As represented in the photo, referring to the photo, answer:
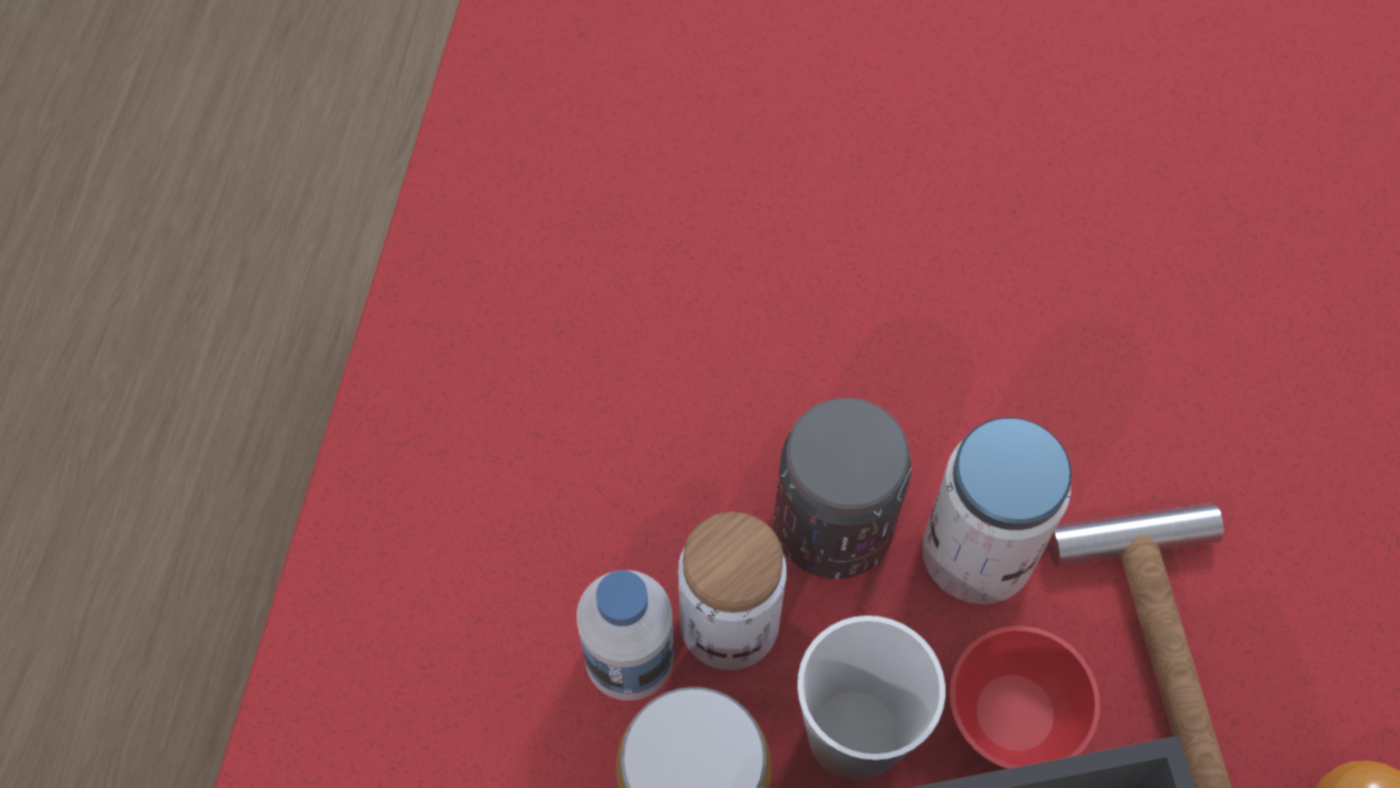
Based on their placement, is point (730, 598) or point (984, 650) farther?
point (984, 650)

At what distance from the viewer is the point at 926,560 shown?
1.047 meters

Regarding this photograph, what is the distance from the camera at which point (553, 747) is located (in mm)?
1005

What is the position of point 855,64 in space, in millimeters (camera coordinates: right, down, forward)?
(121, -257, 1246)

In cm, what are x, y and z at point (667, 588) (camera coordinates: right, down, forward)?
(-2.1, 12.8, 105.2)

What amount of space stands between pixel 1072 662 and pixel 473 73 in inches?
24.89

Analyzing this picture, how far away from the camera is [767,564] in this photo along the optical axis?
92.9cm

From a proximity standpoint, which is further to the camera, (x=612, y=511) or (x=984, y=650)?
(x=612, y=511)

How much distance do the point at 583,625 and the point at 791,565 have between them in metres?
0.172

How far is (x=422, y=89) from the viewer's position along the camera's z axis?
2174 mm

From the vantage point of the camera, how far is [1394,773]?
0.945 meters

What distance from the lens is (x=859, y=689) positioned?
101.3 centimetres

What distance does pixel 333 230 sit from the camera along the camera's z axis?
2.072 meters

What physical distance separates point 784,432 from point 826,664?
0.645 feet

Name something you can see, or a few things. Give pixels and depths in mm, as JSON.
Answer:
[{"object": "bowl", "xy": [1023, 697], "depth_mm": 1015}, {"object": "bottle", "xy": [626, 634], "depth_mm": 934}]

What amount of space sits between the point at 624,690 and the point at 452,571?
0.147m

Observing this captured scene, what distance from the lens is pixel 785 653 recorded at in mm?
1032

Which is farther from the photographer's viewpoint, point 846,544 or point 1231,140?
point 1231,140
